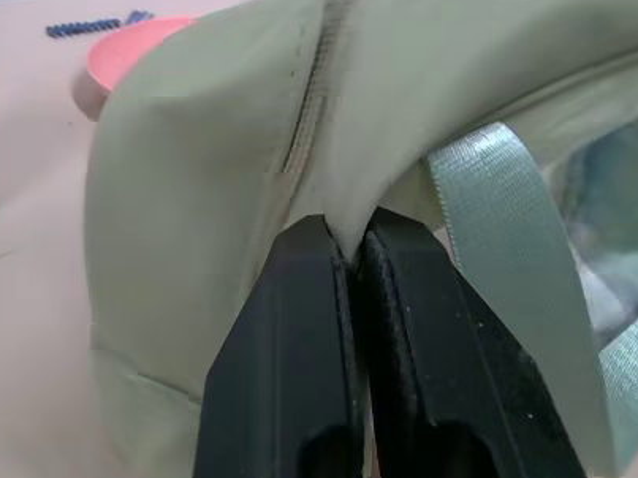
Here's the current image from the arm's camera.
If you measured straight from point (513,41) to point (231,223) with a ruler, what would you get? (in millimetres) About 62 mm.
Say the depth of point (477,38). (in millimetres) The depth is 108 mm.
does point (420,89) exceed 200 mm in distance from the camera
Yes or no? no
